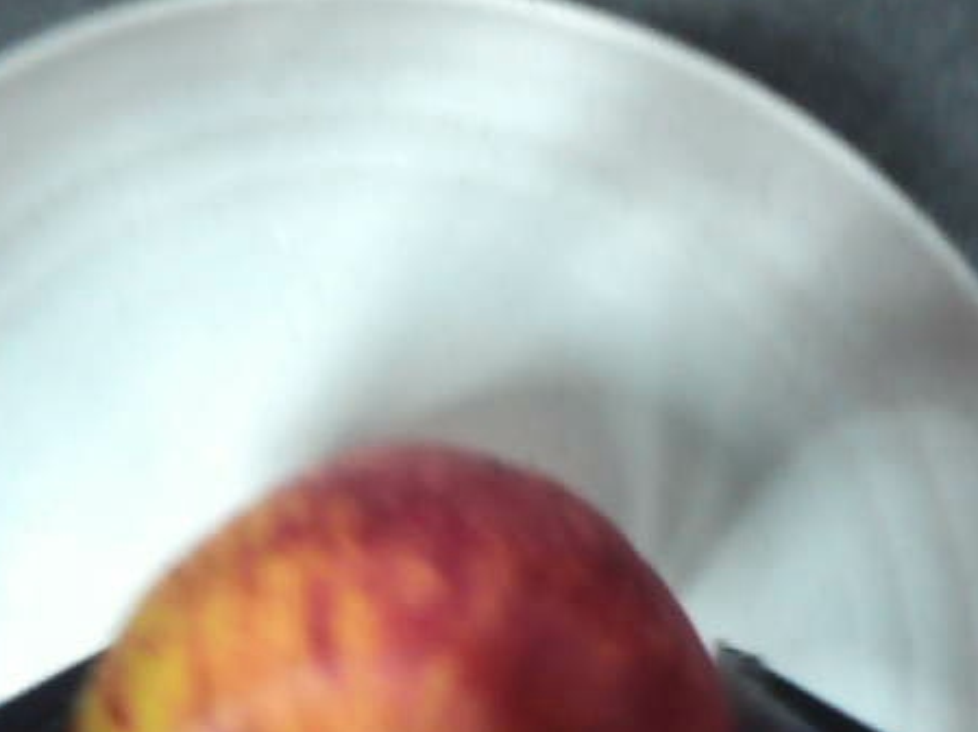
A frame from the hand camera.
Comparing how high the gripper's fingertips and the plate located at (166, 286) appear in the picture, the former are lower.
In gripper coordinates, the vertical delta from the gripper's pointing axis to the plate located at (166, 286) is 4.8 cm up.
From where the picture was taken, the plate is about 13.9 cm away.
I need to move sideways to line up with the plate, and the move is 3.9 cm to the left.
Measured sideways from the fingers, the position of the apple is 0.3 cm to the left.
